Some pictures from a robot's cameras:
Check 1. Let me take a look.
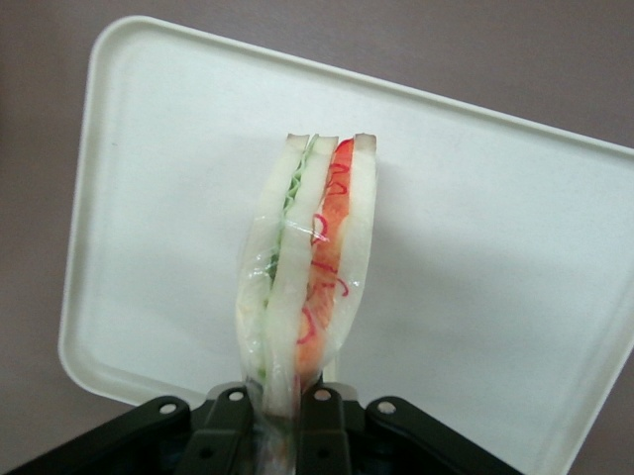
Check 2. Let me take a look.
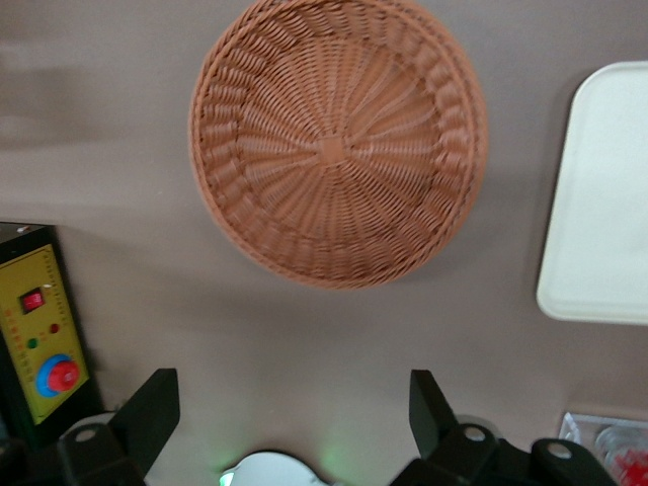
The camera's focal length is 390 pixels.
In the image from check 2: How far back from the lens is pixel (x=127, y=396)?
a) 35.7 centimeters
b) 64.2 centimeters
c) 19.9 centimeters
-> b
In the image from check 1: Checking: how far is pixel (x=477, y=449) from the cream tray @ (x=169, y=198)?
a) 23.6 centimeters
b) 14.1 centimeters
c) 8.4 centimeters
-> a
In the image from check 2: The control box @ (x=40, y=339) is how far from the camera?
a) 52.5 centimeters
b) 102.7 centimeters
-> a
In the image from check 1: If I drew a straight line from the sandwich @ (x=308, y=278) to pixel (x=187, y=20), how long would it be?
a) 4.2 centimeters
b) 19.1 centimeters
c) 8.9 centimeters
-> b
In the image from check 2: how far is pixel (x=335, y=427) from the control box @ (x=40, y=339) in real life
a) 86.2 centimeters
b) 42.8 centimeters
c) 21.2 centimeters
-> b
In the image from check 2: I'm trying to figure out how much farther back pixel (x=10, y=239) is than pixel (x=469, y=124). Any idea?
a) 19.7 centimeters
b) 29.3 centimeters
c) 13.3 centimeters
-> c
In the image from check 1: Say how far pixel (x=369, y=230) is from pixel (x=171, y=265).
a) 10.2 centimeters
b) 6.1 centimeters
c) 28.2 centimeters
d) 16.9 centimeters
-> d
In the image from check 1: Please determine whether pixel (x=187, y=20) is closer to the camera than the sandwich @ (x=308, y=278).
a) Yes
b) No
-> b
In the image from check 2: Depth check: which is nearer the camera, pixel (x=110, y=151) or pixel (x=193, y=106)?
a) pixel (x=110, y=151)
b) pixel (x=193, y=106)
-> b
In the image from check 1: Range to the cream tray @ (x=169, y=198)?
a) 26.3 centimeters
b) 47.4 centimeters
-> a
